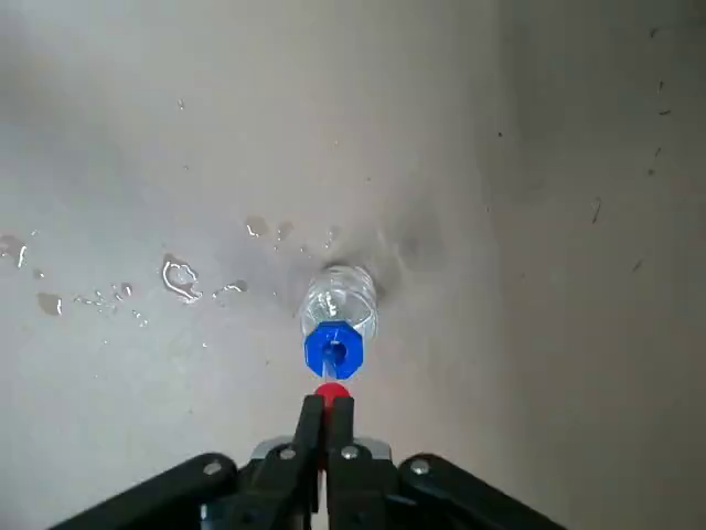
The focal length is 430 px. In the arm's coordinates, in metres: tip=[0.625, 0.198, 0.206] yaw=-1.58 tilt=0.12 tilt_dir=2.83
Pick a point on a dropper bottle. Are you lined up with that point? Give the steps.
Dropper bottle: at (337, 316)
Spot straight below the gripper: (348, 306)
Offset right in the picture ~ -0.007 m
Offset up in the picture ~ -0.004 m
Picture right, in the arm's axes = (cos(yaw), sin(yaw)) = (cos(-1.58), sin(-1.58)) = (-0.009, -1.000)
Picture up, in the arm's axes = (-sin(yaw), cos(yaw)) = (1.000, -0.009)
Move = offset right * picture right + offset up * picture up = -0.007 * (-0.009, -1.000) + (-0.004) * (1.000, -0.009) = (-0.004, 0.007) m
Target = tip + move = (0.625, 0.198) + (-0.004, 0.007) = (0.621, 0.205) m
Length of the move = sqrt((-0.004)**2 + 0.007**2) = 0.008 m
Lined up (within 0.02 m)? 0.008 < 0.02, so yes
